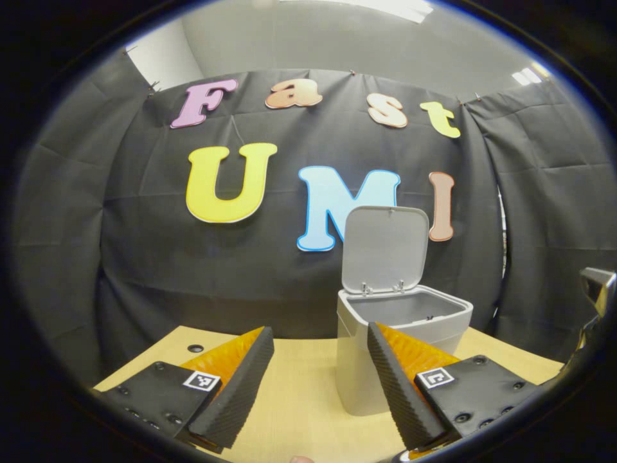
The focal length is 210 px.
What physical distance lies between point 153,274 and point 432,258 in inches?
44.04

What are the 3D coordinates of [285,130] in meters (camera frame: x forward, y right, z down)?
(0.695, -0.093, -0.439)

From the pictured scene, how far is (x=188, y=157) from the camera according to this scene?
661mm

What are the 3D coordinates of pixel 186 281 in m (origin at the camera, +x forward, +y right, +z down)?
(0.644, -0.452, 0.203)

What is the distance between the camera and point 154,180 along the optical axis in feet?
2.121

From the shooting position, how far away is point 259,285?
66.1 cm

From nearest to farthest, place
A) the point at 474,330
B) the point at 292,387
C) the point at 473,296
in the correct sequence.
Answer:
1. the point at 292,387
2. the point at 474,330
3. the point at 473,296

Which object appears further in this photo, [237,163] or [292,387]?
[237,163]

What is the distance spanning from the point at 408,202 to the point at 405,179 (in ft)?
0.338

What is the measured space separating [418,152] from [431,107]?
0.398 meters

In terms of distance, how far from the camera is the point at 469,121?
0.765 meters

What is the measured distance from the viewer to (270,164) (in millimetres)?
682

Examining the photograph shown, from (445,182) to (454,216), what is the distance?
17.1 cm

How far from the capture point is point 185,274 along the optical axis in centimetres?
64.4

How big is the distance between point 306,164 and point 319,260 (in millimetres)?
382

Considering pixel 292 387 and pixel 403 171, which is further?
pixel 403 171

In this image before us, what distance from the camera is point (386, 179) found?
693mm

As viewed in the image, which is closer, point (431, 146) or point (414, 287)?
point (414, 287)

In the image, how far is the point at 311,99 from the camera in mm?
720

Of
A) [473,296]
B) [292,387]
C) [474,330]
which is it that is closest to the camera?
[292,387]

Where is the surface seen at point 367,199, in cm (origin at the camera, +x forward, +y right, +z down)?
(68.9, 20.7, -12.7)

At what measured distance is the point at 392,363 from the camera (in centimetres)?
7.8

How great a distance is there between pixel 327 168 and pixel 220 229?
0.435 meters
